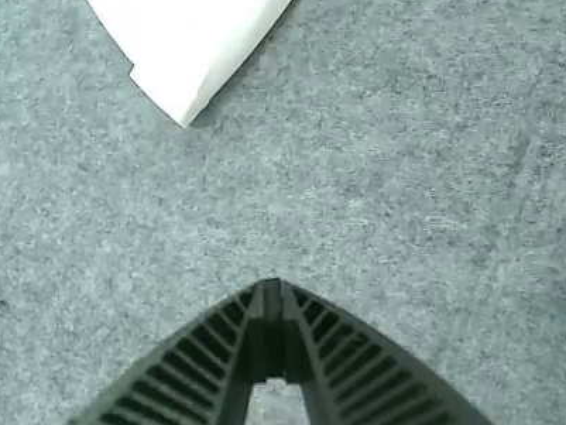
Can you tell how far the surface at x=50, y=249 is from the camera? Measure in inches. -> 13.5 in
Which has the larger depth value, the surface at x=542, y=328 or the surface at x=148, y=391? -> the surface at x=542, y=328
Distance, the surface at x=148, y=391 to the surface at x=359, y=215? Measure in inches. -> 7.4 in
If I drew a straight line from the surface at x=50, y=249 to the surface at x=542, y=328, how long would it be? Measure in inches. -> 9.6 in
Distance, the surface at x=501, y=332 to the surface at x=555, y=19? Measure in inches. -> 5.4 in
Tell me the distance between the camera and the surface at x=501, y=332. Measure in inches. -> 9.5 in
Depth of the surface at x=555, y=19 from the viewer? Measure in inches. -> 10.7 in
